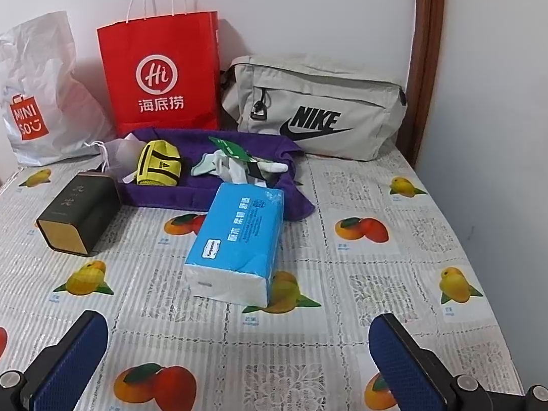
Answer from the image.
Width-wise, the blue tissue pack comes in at 3.5 inches.
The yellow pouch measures 2.9 inches across.
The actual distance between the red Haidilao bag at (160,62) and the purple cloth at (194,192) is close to 11.6 inches.
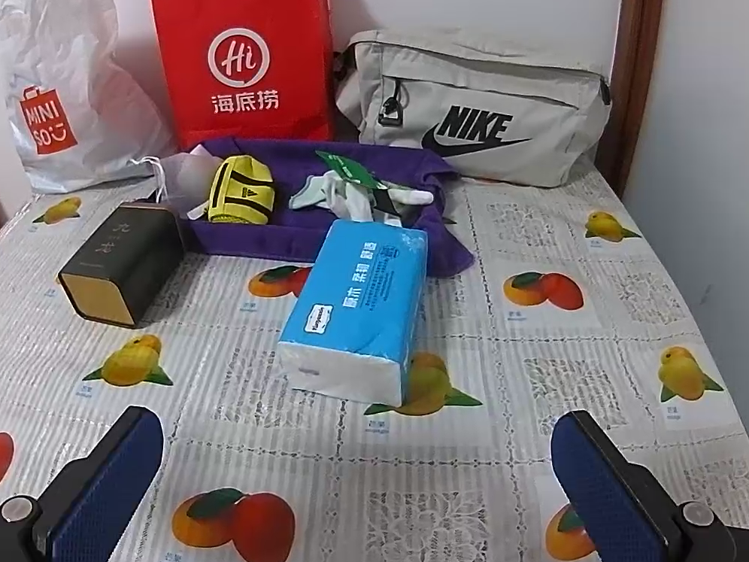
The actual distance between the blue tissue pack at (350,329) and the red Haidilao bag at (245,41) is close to 17.0 inches.
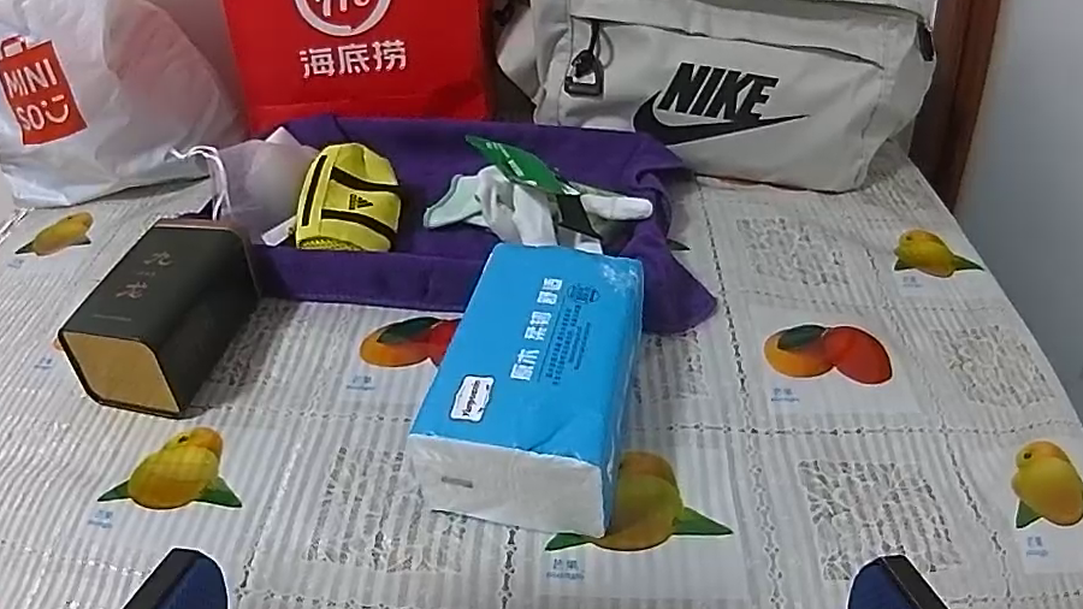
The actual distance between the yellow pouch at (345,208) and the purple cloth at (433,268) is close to 3.7 inches.
